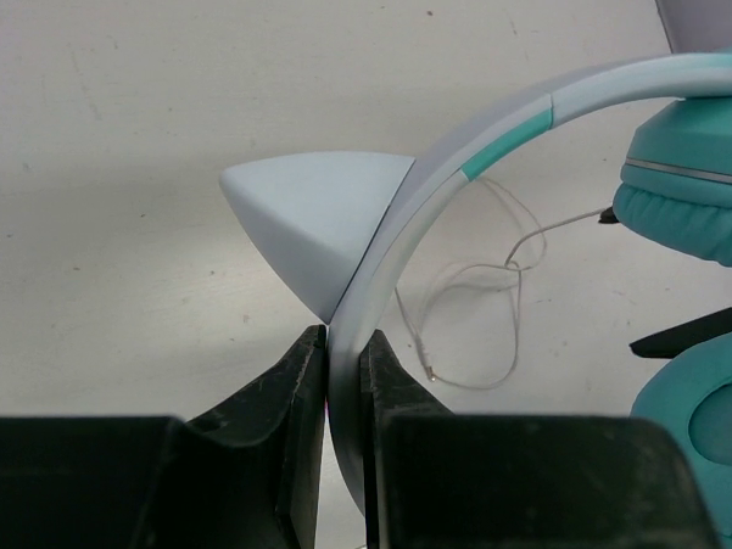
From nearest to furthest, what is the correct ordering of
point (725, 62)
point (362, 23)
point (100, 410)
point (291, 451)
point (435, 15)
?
point (291, 451) < point (725, 62) < point (100, 410) < point (362, 23) < point (435, 15)

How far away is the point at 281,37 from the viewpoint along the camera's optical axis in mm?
439

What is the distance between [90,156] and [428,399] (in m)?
0.366

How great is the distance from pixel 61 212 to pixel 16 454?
374mm

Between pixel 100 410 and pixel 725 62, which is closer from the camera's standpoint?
pixel 725 62

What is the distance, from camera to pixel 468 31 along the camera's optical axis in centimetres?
52.8

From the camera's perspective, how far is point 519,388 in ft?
1.548

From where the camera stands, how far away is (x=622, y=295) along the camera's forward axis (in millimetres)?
550

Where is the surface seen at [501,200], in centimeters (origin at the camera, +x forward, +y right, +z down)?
(50.5, 14.2, -7.8)

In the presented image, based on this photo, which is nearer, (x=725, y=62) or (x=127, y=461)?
(x=127, y=461)

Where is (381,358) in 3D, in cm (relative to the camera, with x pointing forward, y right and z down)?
(11.5, 0.4, 2.0)

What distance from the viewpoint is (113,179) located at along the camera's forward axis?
0.363 metres

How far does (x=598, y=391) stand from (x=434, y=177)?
1.584 ft

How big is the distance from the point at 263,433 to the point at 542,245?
497 mm

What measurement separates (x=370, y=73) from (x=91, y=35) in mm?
240

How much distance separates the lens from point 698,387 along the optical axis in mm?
158

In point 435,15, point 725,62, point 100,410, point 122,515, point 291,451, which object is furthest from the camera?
point 435,15

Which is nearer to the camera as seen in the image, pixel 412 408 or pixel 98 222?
pixel 412 408

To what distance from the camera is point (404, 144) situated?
47.0cm

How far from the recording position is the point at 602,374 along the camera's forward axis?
1.695 feet

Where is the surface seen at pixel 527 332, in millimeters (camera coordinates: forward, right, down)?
(488, 166, 60)

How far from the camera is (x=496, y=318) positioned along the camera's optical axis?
0.476m

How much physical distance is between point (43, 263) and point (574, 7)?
649mm
